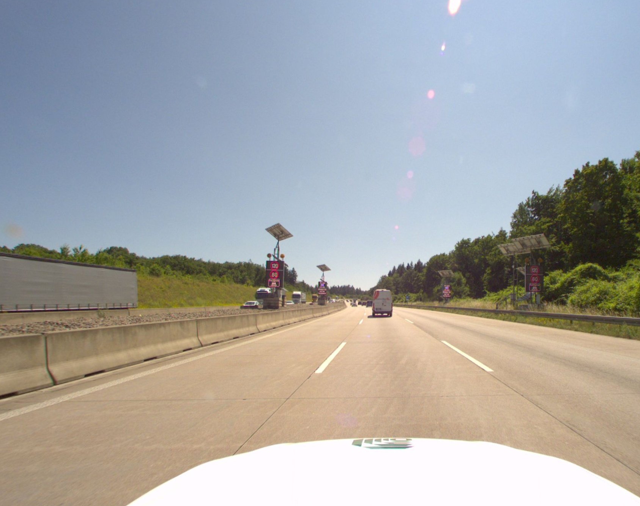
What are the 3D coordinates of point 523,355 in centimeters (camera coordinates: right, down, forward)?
(549, 271, 895)

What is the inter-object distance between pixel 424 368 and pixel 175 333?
328 inches

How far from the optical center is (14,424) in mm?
5369

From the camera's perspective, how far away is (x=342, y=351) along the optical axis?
443 inches

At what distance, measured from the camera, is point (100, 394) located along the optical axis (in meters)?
6.99

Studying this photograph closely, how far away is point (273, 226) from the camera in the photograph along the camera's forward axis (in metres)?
30.4

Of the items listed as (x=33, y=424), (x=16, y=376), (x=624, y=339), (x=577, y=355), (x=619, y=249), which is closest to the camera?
(x=33, y=424)

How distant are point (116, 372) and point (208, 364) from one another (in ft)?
6.45

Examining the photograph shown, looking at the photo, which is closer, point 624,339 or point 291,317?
point 624,339

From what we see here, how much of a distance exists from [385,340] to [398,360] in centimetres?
493

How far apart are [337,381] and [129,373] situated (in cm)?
503

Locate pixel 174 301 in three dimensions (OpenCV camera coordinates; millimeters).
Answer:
(-22200, 7953, 61680)

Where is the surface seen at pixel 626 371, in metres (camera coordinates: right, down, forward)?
(6.24, 2.34, 6.40)

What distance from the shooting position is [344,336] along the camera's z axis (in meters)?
16.2

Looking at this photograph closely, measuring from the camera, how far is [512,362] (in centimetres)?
814

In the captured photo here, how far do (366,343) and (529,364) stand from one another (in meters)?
6.50

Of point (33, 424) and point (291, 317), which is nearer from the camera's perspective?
point (33, 424)

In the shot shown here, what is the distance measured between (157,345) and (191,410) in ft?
21.6

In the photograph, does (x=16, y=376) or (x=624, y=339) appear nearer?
(x=16, y=376)

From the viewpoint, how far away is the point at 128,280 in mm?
30332

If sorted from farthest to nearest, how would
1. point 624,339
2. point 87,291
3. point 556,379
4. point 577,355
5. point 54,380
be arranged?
1. point 87,291
2. point 624,339
3. point 577,355
4. point 54,380
5. point 556,379

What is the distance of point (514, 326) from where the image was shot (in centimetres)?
1919

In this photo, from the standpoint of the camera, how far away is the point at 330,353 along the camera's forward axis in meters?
10.9
